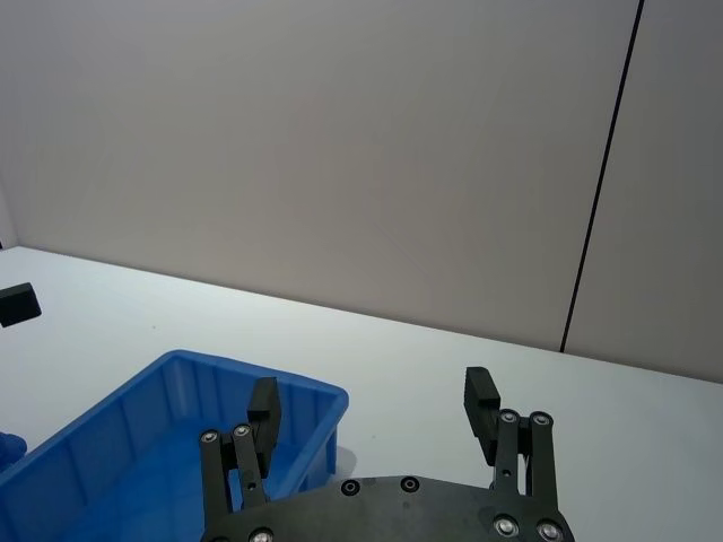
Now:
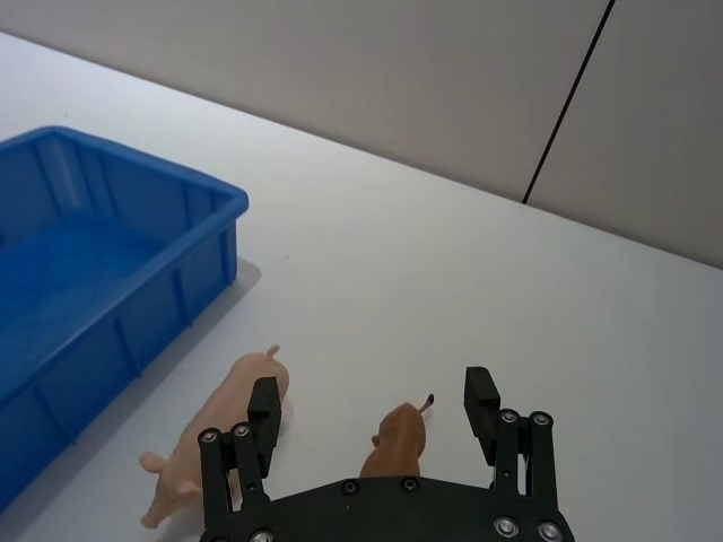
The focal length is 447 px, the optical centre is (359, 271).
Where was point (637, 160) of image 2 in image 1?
[654, 305]
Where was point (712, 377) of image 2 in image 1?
out of view
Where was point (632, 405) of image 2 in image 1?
out of view
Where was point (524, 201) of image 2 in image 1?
[562, 350]
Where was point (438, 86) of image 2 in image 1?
[468, 264]
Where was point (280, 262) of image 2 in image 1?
[370, 444]
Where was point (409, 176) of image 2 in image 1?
[455, 341]
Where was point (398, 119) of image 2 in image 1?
[436, 293]
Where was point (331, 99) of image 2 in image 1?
[375, 283]
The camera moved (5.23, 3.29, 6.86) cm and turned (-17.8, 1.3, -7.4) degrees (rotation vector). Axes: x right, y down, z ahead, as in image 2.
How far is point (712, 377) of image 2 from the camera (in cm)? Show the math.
In image 1: out of view, so can't triangulate
Depth by eye ≈ 33.5 cm
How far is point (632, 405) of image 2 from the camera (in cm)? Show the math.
In image 1: out of view, so can't triangulate
Depth by eye ≈ 30.4 cm
